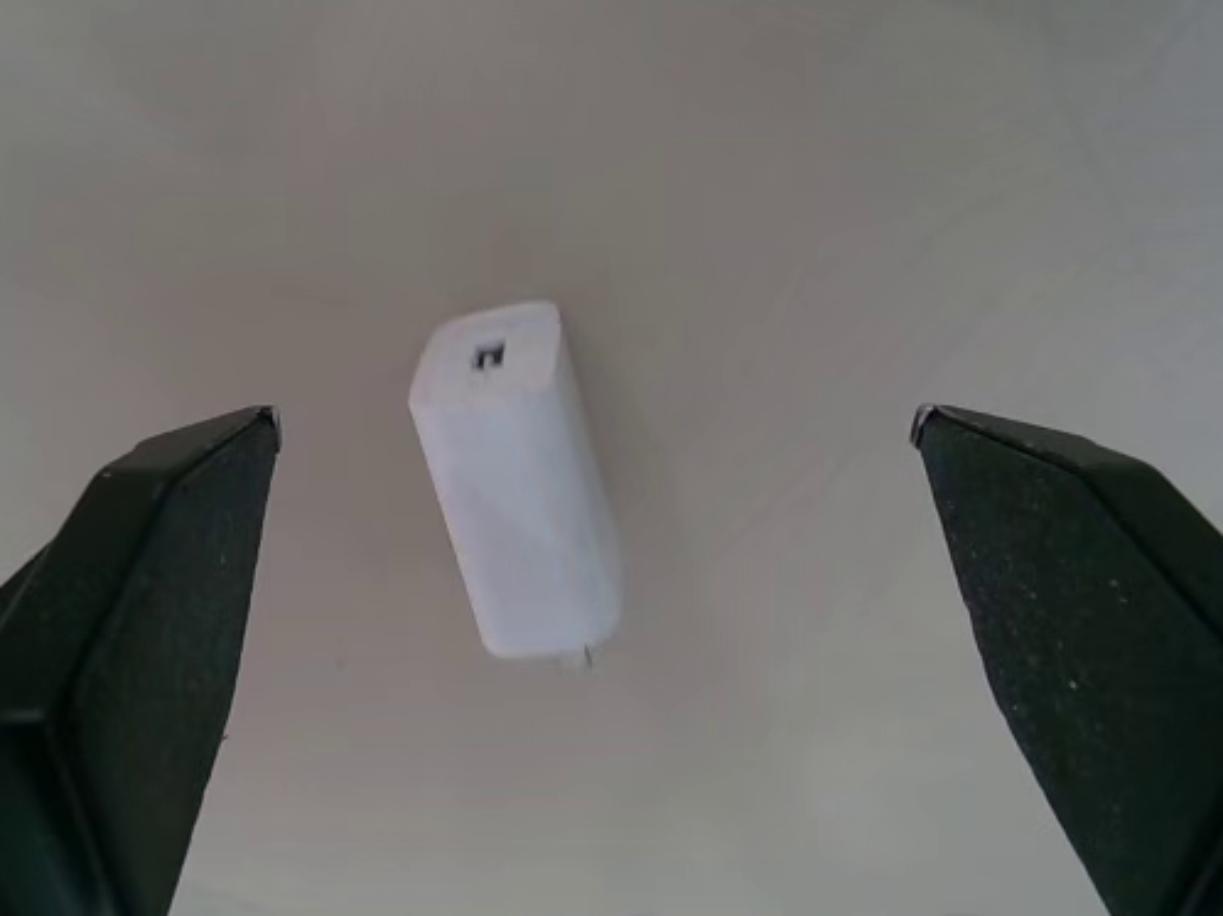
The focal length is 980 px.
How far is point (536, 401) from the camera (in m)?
0.14
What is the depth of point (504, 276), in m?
0.16
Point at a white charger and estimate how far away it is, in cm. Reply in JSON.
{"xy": [512, 482], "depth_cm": 14.6}
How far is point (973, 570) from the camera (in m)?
0.09
